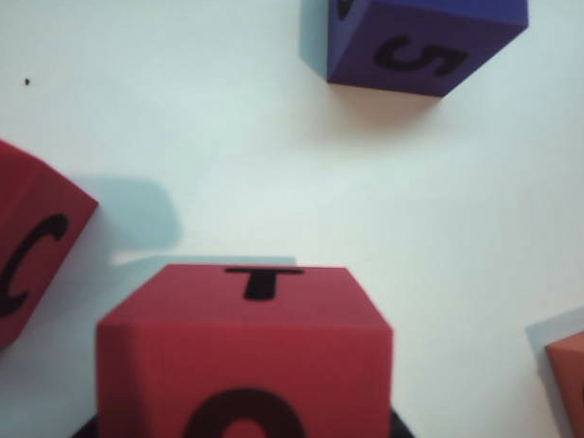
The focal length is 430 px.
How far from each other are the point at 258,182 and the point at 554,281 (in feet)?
0.415

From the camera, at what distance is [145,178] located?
0.153m

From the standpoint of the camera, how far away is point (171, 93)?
159mm

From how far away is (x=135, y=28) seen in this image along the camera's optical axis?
0.526 feet

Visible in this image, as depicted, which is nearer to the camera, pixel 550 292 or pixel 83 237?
pixel 83 237

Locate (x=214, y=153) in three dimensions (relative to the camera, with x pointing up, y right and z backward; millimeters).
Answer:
(24, -28, -158)

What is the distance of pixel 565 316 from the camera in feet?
0.571

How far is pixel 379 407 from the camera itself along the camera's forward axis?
0.249 ft

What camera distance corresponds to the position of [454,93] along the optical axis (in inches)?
7.13

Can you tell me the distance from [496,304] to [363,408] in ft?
0.380

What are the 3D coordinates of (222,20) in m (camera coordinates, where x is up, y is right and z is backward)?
(0.076, -0.026, -0.167)

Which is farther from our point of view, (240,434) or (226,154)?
(226,154)

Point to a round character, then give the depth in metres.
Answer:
[244, 404], 0.075 metres

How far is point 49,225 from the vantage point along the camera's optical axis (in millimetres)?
119

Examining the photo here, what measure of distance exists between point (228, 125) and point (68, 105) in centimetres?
5.5

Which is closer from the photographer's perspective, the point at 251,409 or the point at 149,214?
the point at 251,409

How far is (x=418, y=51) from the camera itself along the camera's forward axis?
0.147 meters

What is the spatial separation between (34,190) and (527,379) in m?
0.178
